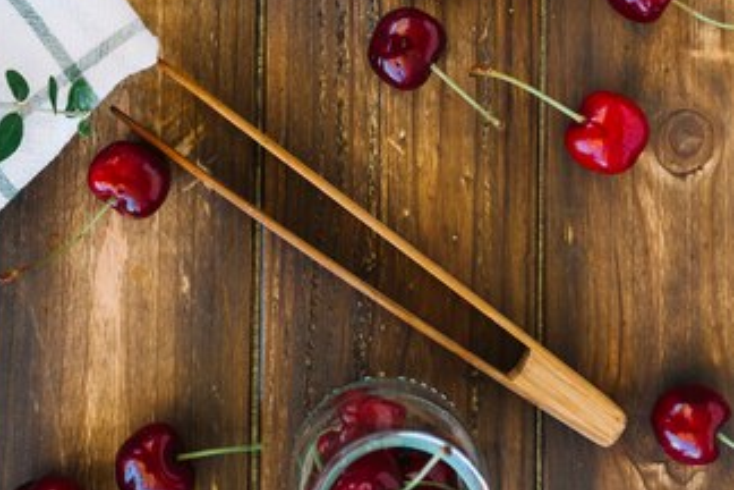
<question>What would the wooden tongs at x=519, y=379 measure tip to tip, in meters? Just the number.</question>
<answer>0.172</answer>
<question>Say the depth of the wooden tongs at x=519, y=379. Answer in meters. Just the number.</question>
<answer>0.595</answer>
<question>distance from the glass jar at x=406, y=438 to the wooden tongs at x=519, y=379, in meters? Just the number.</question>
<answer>0.041</answer>
